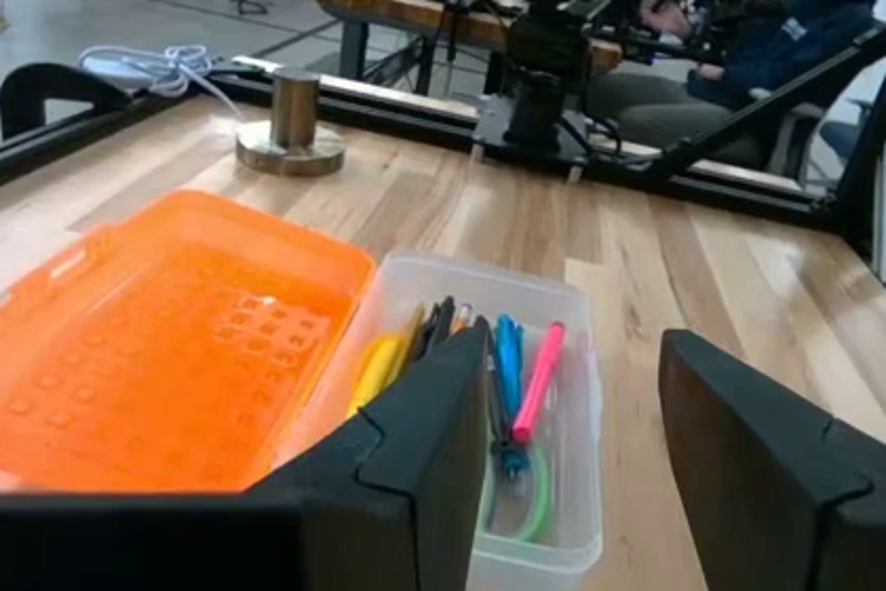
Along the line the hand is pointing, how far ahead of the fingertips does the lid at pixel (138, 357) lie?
8.1 in more.
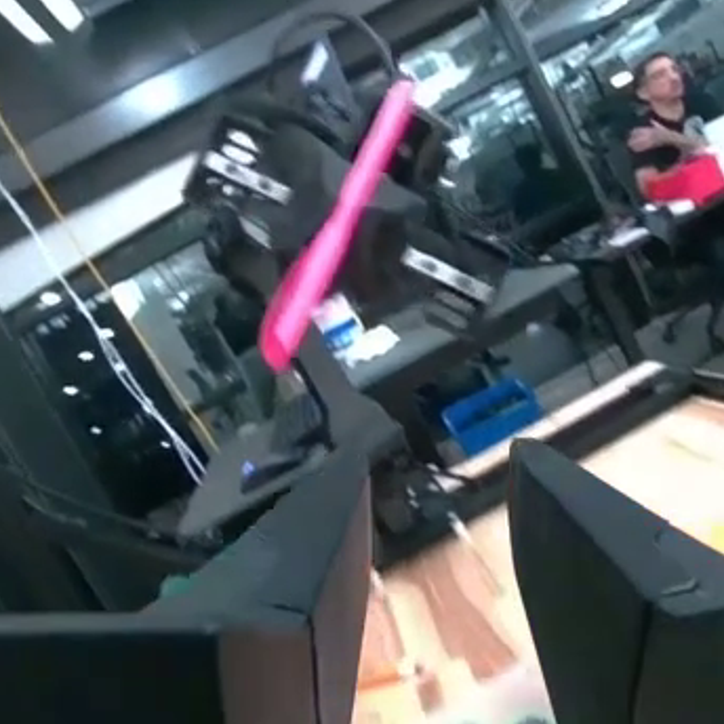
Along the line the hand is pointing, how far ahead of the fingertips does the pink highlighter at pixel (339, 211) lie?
9.0 in more.
